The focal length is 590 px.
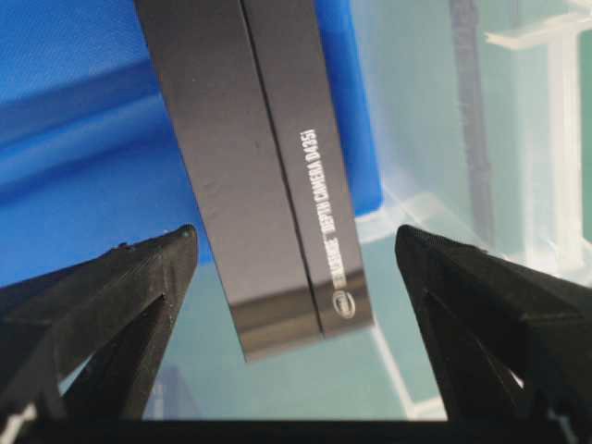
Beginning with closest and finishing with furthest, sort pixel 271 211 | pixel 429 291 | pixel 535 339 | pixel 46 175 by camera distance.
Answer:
pixel 535 339 < pixel 429 291 < pixel 271 211 < pixel 46 175

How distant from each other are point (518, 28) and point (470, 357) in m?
0.085

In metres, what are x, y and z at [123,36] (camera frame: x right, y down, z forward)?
(-0.070, -0.077, 0.251)

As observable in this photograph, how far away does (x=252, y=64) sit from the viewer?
0.591 ft

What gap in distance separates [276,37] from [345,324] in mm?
107

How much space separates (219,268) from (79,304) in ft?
0.342

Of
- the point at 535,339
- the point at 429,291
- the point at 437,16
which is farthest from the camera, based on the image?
the point at 437,16

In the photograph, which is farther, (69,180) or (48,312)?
(69,180)

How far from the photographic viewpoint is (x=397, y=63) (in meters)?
0.260

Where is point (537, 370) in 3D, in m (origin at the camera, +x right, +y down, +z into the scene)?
(0.037, 0.023, 0.087)

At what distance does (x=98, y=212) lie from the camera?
0.284 metres

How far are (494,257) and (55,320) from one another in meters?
0.088

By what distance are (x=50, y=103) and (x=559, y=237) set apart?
0.211 m

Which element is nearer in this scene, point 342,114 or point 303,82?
point 303,82

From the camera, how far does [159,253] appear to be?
0.138m

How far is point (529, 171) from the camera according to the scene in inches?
6.56

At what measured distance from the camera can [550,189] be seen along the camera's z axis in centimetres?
16.7

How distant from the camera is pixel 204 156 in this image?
190 millimetres

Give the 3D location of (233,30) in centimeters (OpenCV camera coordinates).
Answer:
(-1.6, -5.5, 17.5)

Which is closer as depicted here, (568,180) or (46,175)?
(568,180)

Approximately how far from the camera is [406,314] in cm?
25.5

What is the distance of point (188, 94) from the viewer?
0.595 ft

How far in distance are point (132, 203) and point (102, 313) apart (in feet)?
0.599
